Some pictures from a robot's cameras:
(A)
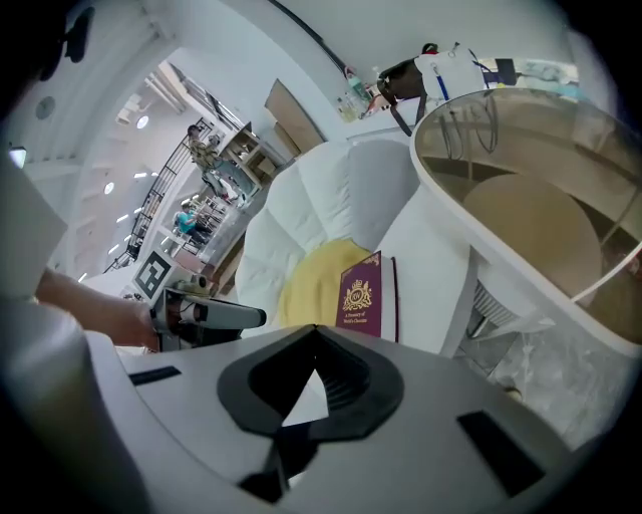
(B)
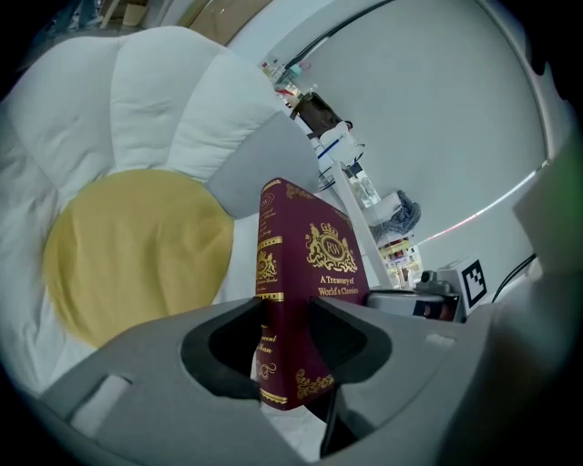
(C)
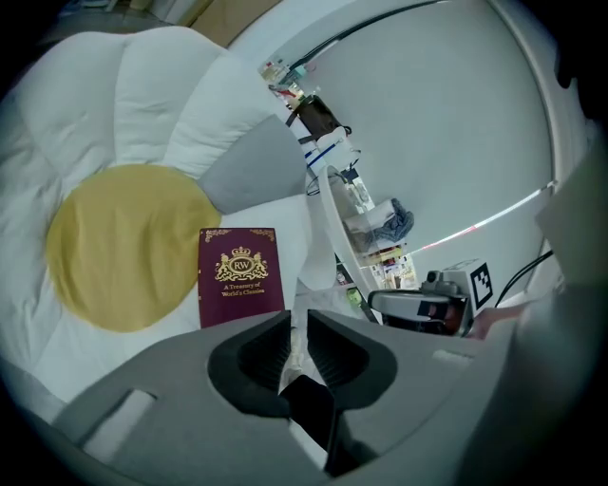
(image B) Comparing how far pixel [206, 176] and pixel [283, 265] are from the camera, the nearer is pixel [283, 265].
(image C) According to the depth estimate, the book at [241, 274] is 25.2 centimeters from the camera.
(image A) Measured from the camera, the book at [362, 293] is 29.0 centimeters away.
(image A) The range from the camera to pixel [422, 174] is 17.8 centimeters.
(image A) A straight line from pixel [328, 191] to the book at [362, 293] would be 39.4 centimeters long.
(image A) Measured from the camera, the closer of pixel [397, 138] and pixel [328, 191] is pixel [328, 191].
